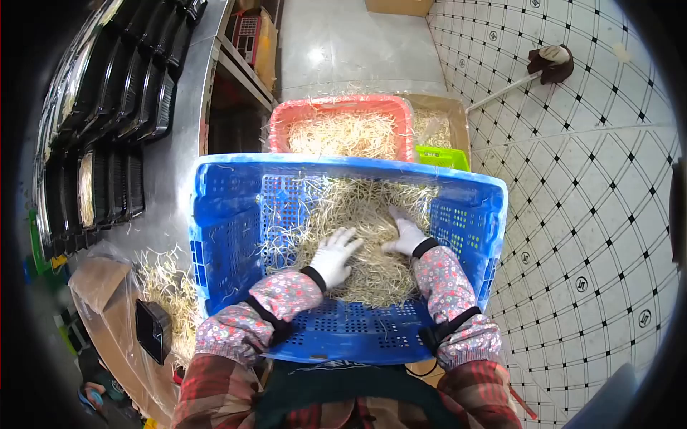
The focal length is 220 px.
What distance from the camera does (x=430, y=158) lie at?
3.534 feet

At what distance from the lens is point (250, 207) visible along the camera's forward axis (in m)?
0.567

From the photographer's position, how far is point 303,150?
0.709m

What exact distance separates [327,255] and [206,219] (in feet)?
0.837

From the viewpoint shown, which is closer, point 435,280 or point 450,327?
point 450,327

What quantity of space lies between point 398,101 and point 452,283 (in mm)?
529

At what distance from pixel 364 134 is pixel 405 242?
401mm

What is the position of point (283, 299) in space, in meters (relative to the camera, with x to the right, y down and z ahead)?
(-0.111, 0.143, 0.328)

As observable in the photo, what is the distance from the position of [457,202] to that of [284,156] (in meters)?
0.415

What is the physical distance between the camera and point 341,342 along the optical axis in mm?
427

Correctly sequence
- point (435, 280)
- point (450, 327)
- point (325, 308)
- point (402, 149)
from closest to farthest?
point (450, 327) < point (435, 280) < point (325, 308) < point (402, 149)

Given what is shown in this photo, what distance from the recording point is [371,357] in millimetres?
380

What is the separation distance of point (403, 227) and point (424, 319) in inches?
10.49

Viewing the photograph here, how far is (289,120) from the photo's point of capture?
0.681 metres

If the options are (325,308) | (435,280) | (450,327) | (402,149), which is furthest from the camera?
(402,149)

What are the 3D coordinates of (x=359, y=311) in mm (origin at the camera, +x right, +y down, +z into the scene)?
(20, 273, 561)

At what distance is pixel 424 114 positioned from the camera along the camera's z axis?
1.160m

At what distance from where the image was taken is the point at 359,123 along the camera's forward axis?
26.84 inches

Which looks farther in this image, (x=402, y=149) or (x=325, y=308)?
(x=402, y=149)

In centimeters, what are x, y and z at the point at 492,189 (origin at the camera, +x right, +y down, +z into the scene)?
(28.0, -4.5, 37.3)

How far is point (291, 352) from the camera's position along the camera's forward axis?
37.2 cm

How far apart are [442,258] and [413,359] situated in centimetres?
22.7

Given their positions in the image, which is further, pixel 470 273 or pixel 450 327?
pixel 470 273
